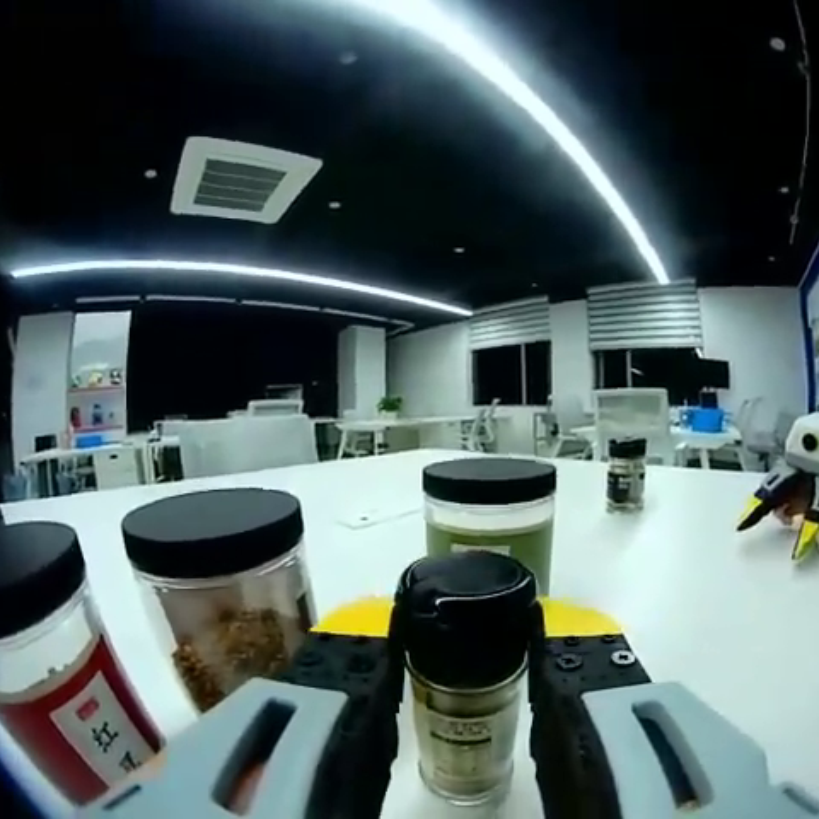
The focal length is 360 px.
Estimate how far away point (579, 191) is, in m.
2.305
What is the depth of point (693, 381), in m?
3.548
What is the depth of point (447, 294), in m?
4.846
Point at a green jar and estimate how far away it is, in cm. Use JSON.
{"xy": [488, 504], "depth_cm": 18.9}
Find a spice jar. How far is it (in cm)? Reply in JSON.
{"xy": [219, 558], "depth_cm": 9.4}
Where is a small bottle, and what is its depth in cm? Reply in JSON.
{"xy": [625, 482], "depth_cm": 48.0}
